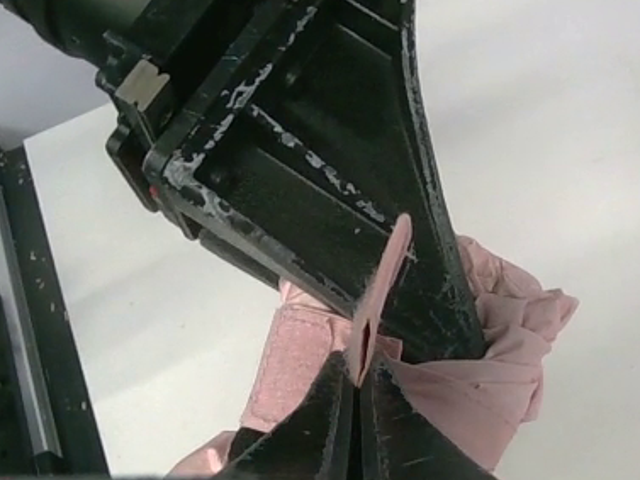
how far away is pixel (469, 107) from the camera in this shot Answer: roughly 0.580 m
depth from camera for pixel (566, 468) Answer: roughly 0.391 m
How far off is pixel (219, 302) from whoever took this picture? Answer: roughly 0.512 m
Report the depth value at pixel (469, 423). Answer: roughly 0.152 m
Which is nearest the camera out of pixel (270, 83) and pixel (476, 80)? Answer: pixel (270, 83)
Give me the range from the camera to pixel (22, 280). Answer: roughly 0.566 m
